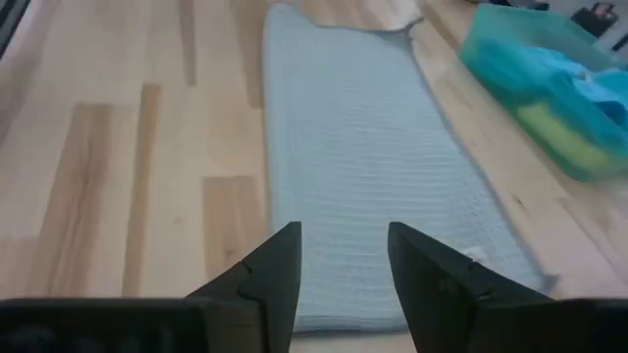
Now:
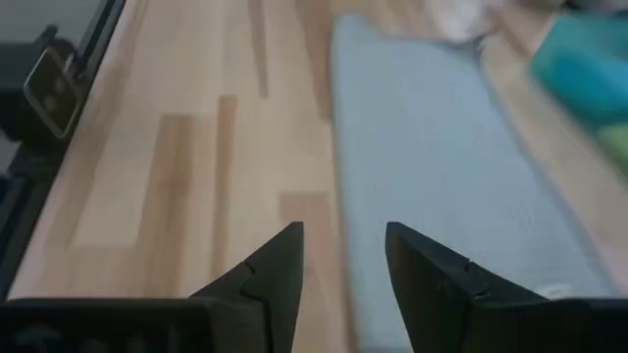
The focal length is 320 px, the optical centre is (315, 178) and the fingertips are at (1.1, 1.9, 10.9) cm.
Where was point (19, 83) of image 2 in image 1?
out of view
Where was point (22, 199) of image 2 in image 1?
out of view
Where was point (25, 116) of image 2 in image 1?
out of view
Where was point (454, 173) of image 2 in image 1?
[384, 154]
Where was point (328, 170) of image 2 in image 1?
[256, 155]
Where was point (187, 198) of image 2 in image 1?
[102, 186]
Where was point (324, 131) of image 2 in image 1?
[253, 117]
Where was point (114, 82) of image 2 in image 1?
[20, 71]
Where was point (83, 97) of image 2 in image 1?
out of view
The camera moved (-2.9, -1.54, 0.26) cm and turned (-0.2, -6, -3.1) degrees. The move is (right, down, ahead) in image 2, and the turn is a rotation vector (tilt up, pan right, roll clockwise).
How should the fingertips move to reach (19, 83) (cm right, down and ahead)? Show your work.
In image 1: out of view, so can't triangulate
Estimated depth ≈ 17.5 cm
Right of the camera ≈ -16.4 cm
Down from the camera ≈ -5.2 cm
Offset = (right, down, depth) - fingertips = (-16.4, -5.2, 17.5) - (1.1, 1.9, 10.9) = (-17.5, -7.1, 6.6) cm
Is that point where the fingertips would close? no
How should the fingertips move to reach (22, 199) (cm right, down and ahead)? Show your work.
In image 1: out of view, so can't triangulate
Estimated depth ≈ 18.9 cm
Right of the camera ≈ -17.6 cm
Down from the camera ≈ 1.3 cm
Offset = (right, down, depth) - fingertips = (-17.6, 1.3, 18.9) - (1.1, 1.9, 10.9) = (-18.7, -0.6, 8.0) cm
Is that point where the fingertips would close? no
